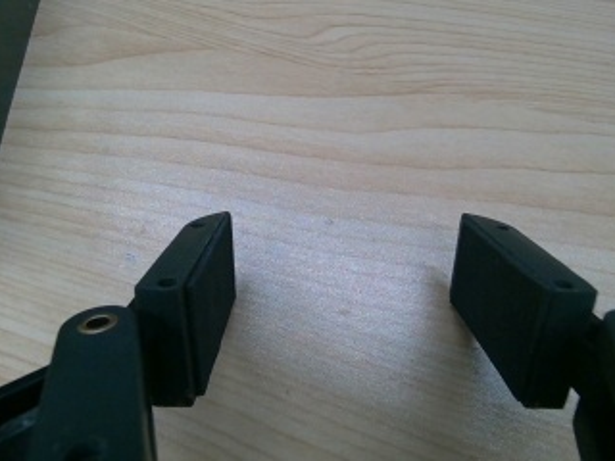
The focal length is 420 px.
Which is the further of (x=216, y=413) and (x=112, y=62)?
(x=112, y=62)

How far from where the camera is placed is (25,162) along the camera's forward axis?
5.02 inches

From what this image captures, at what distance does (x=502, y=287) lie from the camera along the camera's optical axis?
74 mm

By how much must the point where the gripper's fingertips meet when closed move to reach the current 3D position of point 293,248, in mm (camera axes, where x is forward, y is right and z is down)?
(0, -14, -2)

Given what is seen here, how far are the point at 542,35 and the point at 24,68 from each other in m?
0.19

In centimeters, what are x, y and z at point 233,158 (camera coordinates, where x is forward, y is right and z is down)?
(12.8, -2.3, -2.2)

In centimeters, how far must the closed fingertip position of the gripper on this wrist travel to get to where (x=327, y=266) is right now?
0.6

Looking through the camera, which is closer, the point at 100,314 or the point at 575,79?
the point at 100,314

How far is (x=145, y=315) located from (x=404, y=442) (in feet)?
0.20

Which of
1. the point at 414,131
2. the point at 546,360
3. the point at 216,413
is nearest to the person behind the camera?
the point at 546,360

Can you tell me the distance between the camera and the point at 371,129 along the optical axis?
0.438 ft

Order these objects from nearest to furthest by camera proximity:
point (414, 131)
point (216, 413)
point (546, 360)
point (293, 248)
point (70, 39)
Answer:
point (546, 360) < point (216, 413) < point (293, 248) < point (414, 131) < point (70, 39)

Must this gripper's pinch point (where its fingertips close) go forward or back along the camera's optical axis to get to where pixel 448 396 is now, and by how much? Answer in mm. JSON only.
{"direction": "back", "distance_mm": 18}

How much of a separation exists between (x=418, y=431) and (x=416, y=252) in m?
0.04

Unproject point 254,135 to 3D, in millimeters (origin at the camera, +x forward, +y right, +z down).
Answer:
(132, -17, -30)

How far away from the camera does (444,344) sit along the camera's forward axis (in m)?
0.10

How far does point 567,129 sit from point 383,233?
0.07 metres

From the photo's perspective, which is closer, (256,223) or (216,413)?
(216,413)

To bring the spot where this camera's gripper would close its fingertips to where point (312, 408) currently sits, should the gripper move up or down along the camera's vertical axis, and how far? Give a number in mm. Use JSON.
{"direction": "down", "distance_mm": 33}

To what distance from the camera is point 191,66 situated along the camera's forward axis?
149 mm

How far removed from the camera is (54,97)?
0.463 ft

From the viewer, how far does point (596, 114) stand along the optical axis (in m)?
0.14

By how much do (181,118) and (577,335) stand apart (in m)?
0.12

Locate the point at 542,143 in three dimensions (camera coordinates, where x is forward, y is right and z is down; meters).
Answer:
(0.131, 0.074, -0.028)

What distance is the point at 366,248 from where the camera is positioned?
113mm

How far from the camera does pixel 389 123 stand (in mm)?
135

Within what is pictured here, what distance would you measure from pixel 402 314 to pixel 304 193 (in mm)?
44
